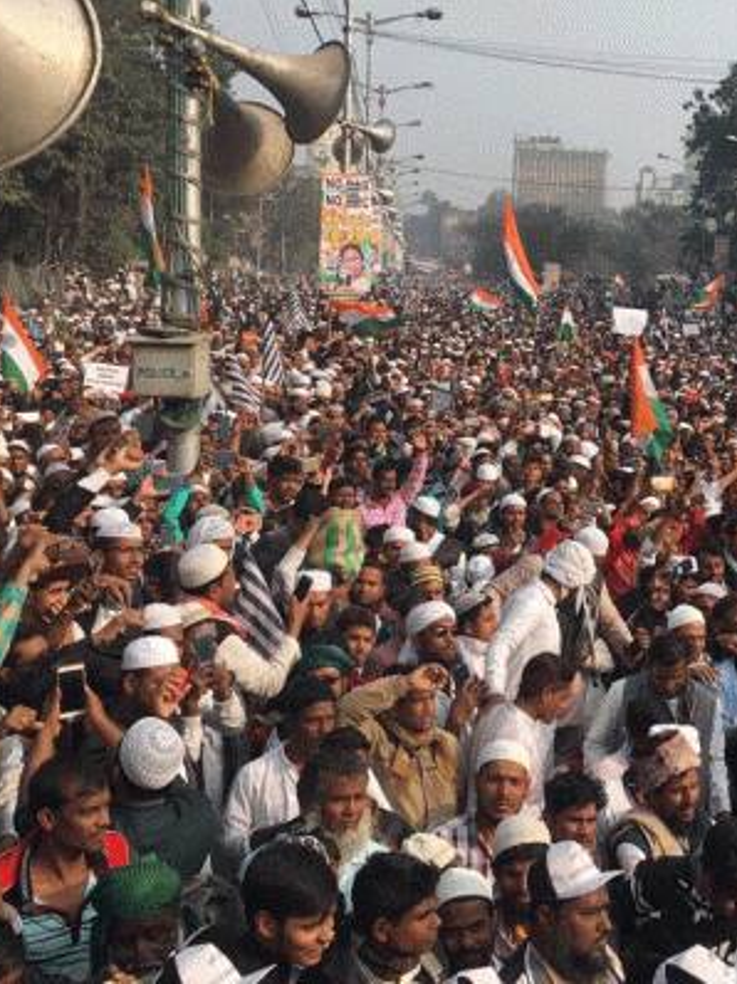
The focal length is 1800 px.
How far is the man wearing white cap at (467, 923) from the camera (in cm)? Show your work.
Opposite edges: (458, 866), (457, 973)
Physical size ≈ 22.6 cm
Size in pixels = √((458 - 457)² + (973 - 866)²) = 107 px
Distance = focal length · physical size / size in pixels = 1800 · 22.6 / 107 = 380.2 cm
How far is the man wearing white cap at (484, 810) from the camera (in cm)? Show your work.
Opposite edges: (524, 747), (462, 863)
Physical size ≈ 34.3 cm
Size in pixels = √((524 - 462)² + (863 - 747)²) = 132 px
Distance = focal length · physical size / size in pixels = 1800 · 34.3 / 132 = 467.7 cm
